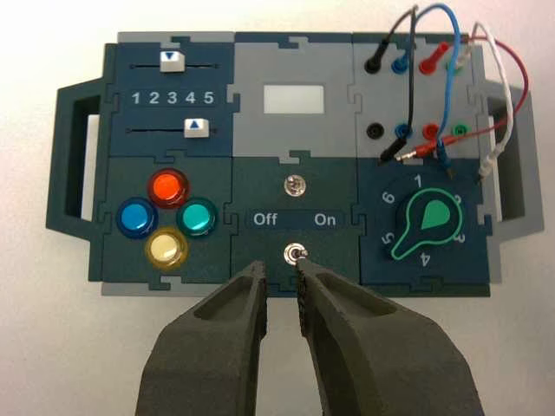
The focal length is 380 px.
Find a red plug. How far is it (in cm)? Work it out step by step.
Pixel: (428, 62)
Opposite edges: (422, 72), (448, 45)
Size in the image = sqrt((448 - 422)^2 + (72 - 45)^2) = 37 px
True size ≈ 2.8 cm
Depth = focal length * true size / size in the image = 380 * 2.8 / 37 = 28.8 cm
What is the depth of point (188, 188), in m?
0.295
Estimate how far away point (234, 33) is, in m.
0.314
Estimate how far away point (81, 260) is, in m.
0.376
